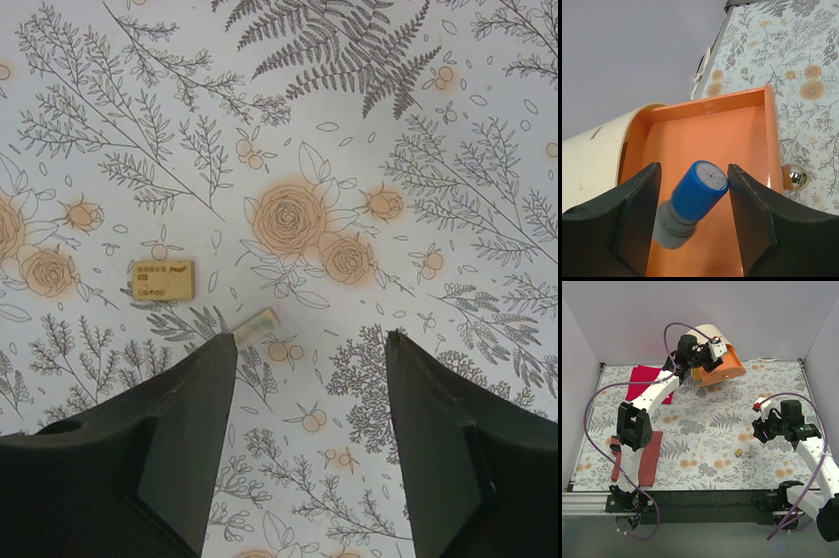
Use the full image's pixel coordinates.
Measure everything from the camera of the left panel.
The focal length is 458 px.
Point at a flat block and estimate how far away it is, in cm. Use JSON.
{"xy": [163, 279], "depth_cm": 25.1}
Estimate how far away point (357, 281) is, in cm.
26.9
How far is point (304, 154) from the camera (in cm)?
26.4
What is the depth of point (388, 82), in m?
0.26
